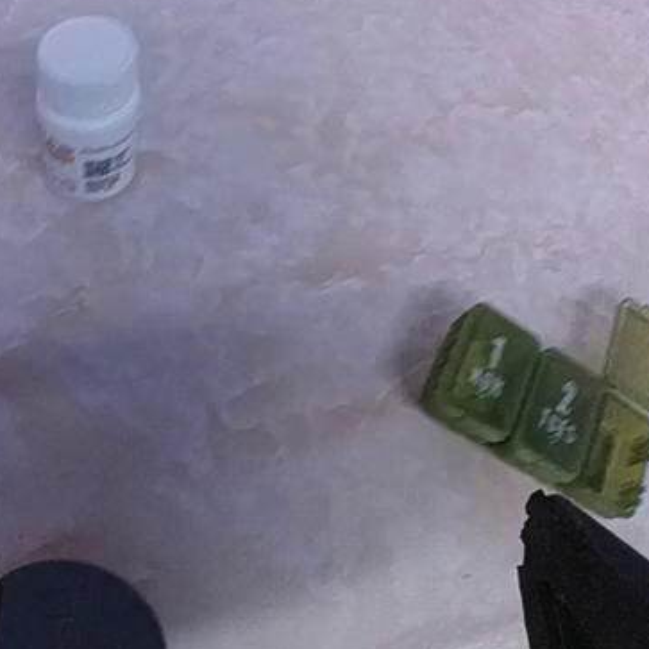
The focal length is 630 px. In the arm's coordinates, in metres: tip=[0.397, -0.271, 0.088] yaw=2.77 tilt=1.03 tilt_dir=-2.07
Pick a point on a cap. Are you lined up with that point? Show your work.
Cap: at (86, 56)
Where the gripper would land if it went straight down: (197, 563)
Error right in the image ~ -0.042 m
Error up in the image ~ 0.126 m
Image right, in the arm's axes = (cos(yaw), sin(yaw)) = (cos(2.77), sin(2.77)) = (-0.932, 0.363)
Image up, in the arm's axes = (-sin(yaw), cos(yaw)) = (-0.363, -0.932)
Move = error right * image right + error up * image up = -0.042 * (-0.932, 0.363) + 0.126 * (-0.363, -0.932) = (-0.007, -0.133) m
New position = tip + move = (0.397, -0.271) + (-0.007, -0.133) = (0.390, -0.404) m
Distance to move = sqrt((-0.007)**2 + (-0.133)**2) = 0.133 m
Lined up (within 0.02 m)? 0.133 >= 0.02, so no
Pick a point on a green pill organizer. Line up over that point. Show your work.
Green pill organizer: at (562, 422)
Where the gripper would land if it went straight down: (197, 563)
Error right in the image ~ 0.112 m
Error up in the image ~ 0.035 m
Image right, in the arm's axes = (cos(yaw), sin(yaw)) = (cos(2.77), sin(2.77)) = (-0.932, 0.363)
Image up, in the arm's axes = (-sin(yaw), cos(yaw)) = (-0.363, -0.932)
Move = error right * image right + error up * image up = 0.112 * (-0.932, 0.363) + 0.035 * (-0.363, -0.932) = (-0.117, 0.008) m
New position = tip + move = (0.397, -0.271) + (-0.117, 0.008) = (0.280, -0.263) m
Distance to move = sqrt((-0.117)**2 + 0.008**2) = 0.117 m
Already lined up (within 0.02 m)? 0.117 >= 0.02, so no
